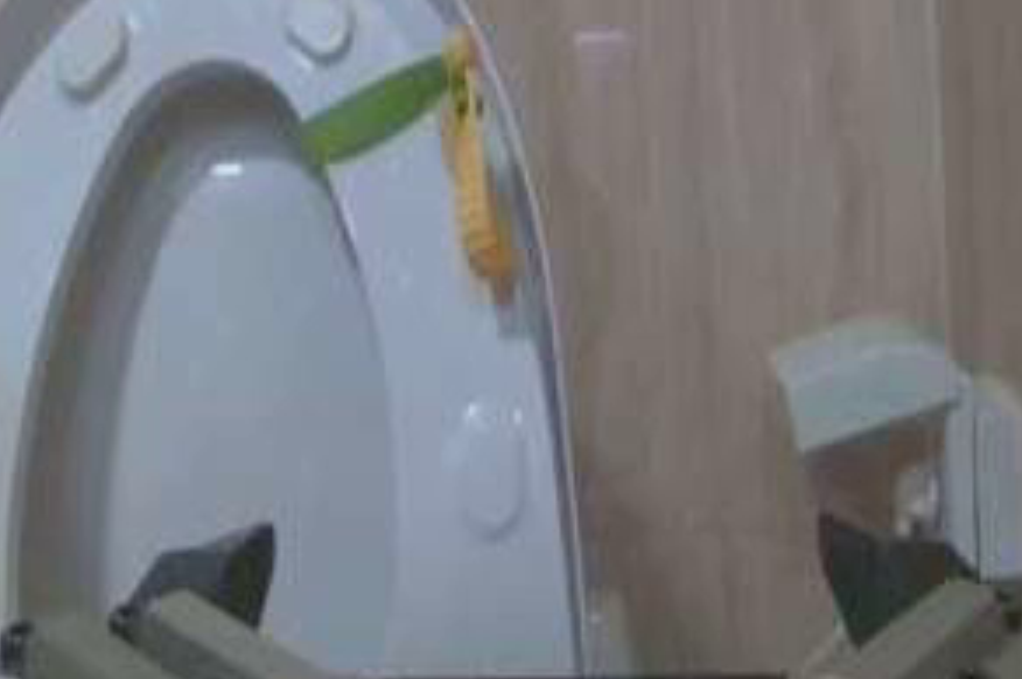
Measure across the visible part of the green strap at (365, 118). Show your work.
Real span: about 8.2 cm
Edge pixels: (308, 152), (447, 72)
Span in pixels = sqrt((447 - 308)^2 + (152 - 72)^2) = 160 px
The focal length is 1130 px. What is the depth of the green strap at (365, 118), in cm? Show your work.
Depth = focal length * real span / span in pixels = 1130 * 8.2 / 160 = 57.9 cm
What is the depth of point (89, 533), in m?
0.625
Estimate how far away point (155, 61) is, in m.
0.638
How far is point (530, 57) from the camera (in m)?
0.908
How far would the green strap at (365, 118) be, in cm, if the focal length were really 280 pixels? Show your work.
Depth = focal length * real span / span in pixels = 280 * 8.2 / 160 = 14.3 cm
